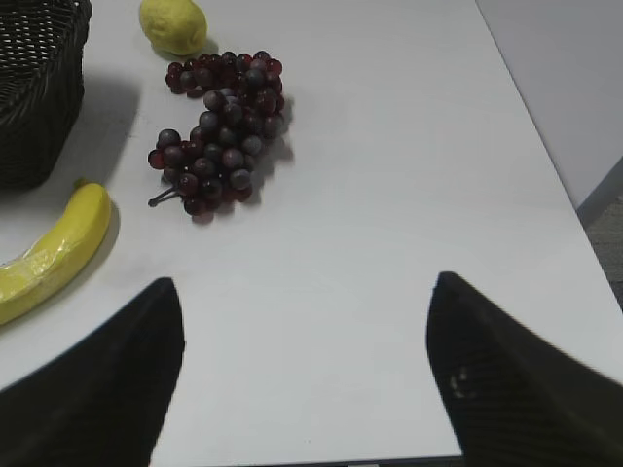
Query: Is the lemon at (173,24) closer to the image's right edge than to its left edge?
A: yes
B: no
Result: B: no
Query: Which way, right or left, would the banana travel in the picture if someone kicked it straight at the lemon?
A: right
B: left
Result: A: right
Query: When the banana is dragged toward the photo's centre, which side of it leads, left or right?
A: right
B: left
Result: A: right
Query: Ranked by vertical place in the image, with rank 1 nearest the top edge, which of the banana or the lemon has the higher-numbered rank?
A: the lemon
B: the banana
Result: B: the banana
